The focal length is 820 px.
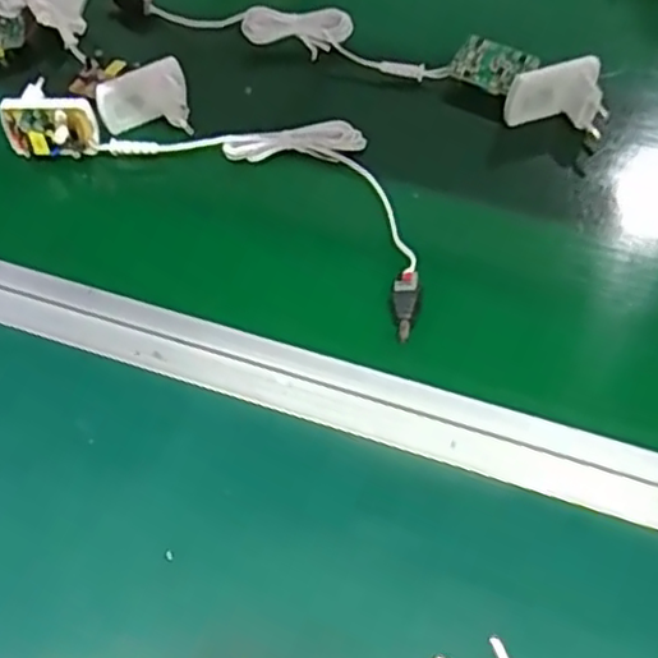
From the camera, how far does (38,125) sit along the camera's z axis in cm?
53.1

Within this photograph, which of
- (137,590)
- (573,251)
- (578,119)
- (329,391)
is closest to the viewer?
(137,590)

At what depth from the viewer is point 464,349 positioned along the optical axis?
28.70 inches

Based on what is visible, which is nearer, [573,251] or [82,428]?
[82,428]

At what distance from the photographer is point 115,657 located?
1.243ft

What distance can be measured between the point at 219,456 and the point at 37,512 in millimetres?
94

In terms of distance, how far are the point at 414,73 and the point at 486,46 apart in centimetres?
5.2

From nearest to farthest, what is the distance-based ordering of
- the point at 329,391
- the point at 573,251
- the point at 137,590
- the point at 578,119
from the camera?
1. the point at 137,590
2. the point at 329,391
3. the point at 578,119
4. the point at 573,251

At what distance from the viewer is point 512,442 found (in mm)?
414

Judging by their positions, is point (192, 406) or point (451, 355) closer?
point (192, 406)

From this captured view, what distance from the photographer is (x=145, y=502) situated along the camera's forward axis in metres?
0.407

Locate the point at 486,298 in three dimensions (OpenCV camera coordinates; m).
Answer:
(0.136, -0.026, 0.714)

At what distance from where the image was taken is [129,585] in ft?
1.288

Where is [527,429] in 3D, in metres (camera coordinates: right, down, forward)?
(0.101, 0.052, 0.420)

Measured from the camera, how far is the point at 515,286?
70.9 cm

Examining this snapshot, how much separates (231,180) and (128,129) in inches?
3.34

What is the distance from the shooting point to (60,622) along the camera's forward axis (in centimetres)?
38.3

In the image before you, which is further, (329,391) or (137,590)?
(329,391)

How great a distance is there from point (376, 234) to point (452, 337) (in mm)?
201

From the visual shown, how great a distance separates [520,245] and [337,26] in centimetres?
23.5

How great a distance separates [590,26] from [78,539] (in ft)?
1.875

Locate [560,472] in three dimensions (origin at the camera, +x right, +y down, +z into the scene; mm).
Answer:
(112, 69, 398)

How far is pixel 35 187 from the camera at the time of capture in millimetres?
571
